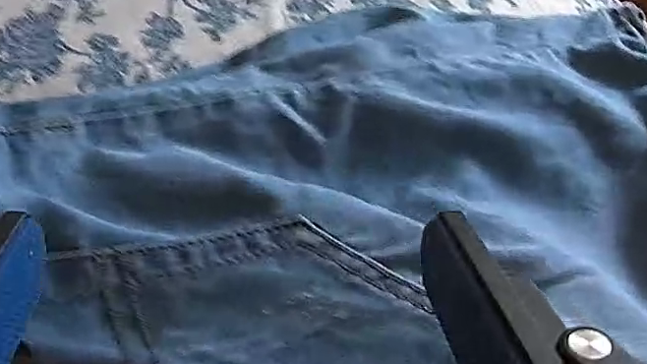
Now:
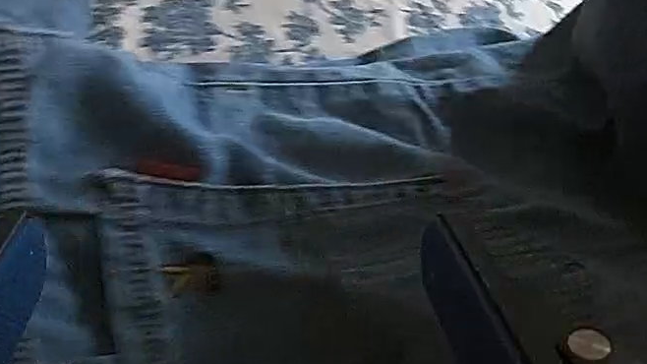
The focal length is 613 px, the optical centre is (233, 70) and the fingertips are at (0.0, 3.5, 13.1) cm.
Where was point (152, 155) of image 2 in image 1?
out of view
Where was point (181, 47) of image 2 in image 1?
[24, 74]
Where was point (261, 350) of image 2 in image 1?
out of view
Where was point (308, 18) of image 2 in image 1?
[170, 19]
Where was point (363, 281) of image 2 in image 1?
[204, 360]
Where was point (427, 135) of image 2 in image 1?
[299, 154]
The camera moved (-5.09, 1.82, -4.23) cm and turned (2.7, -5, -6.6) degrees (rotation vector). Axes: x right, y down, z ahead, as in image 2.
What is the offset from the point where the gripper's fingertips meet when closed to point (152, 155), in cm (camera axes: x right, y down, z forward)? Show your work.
Match in image 1: out of view, so can't triangulate
Depth: about 22.3 cm
Right of the camera = (x - centre x) * depth / focal length = (152 - 233) * 22.3 / 613 = -2.9 cm
Down from the camera = (y - centre y) * depth / focal length = (155 - 70) * 22.3 / 613 = 3.1 cm
Offset = (right, down, depth) - fingertips = (-2.9, 3.1, 22.3) - (0.0, 3.5, 13.1) = (-2.9, -0.4, 9.2) cm
Is that point where the fingertips would close? no
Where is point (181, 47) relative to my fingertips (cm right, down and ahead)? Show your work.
Match in image 1: (24, 74)
Lens distortion: too large to triangulate
Depth: about 34.3 cm
Right of the camera = (x - centre x) * depth / focal length = (181 - 233) * 34.3 / 613 = -2.9 cm
Down from the camera = (y - centre y) * depth / focal length = (47 - 70) * 34.3 / 613 = -1.3 cm
Offset = (right, down, depth) - fingertips = (-2.9, -1.3, 34.3) - (0.0, 3.5, 13.1) = (-2.9, -4.8, 21.2) cm
Is that point where the fingertips would close? no
